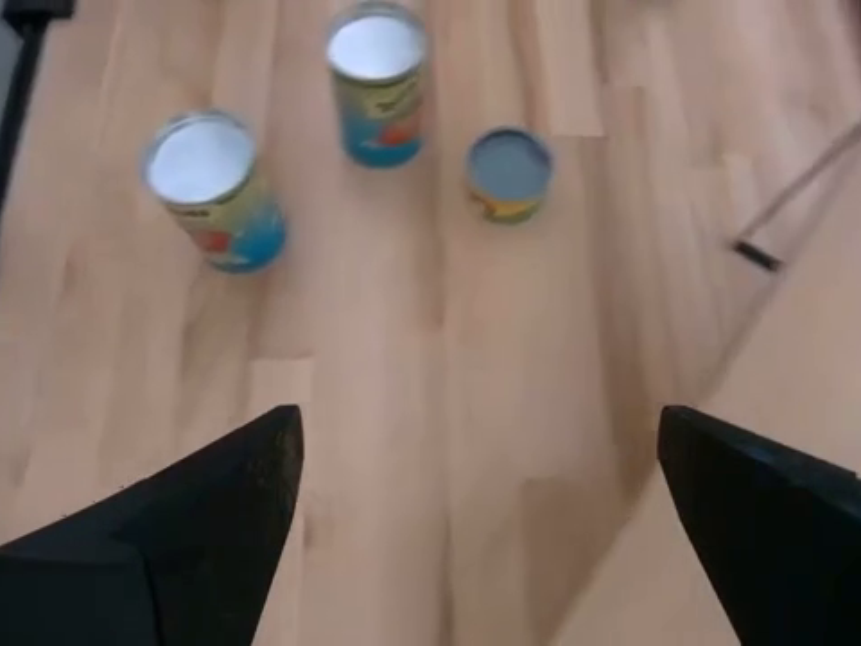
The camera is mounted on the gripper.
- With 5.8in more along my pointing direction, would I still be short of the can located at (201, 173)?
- Yes.
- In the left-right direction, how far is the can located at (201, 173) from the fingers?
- Approximately 0.152m to the left.
